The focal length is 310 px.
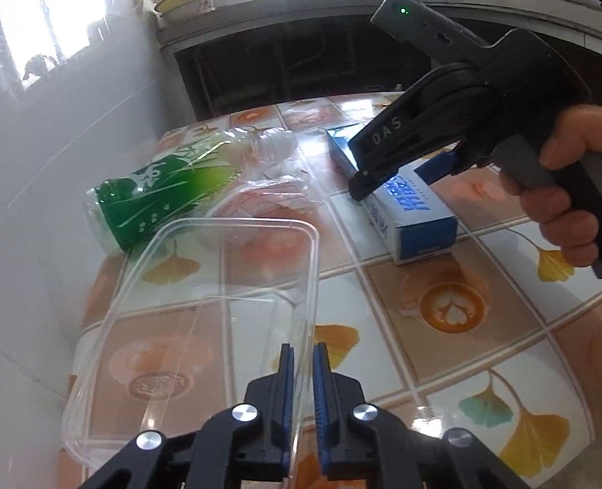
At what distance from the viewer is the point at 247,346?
176 millimetres

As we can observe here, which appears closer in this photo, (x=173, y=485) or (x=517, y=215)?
(x=173, y=485)

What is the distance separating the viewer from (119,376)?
0.526 ft

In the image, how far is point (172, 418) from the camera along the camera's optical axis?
13.9 centimetres

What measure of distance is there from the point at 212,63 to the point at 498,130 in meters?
1.567

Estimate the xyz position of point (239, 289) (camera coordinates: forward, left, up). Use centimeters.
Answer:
(21.5, 4.4, -3.2)

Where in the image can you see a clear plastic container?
(199, 295)

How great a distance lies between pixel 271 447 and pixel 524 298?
189 mm

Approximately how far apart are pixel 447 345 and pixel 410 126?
122mm

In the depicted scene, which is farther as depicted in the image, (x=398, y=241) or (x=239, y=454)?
(x=398, y=241)

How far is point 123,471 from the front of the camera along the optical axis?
1.86 inches

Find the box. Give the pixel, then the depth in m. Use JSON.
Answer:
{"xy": [417, 216], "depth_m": 0.192}

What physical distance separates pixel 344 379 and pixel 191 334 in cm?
12.9

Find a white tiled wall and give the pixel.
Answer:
(1, 196)

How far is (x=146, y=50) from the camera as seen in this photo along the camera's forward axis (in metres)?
0.697

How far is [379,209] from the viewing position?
0.696ft

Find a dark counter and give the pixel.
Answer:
(298, 3)

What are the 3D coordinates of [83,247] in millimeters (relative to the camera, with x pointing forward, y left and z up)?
(285, 248, 4)

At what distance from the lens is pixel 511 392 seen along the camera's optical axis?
4.82 inches

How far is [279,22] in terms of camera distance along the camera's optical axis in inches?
36.81

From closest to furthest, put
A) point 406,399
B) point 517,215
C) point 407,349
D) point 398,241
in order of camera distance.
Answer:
1. point 406,399
2. point 407,349
3. point 398,241
4. point 517,215
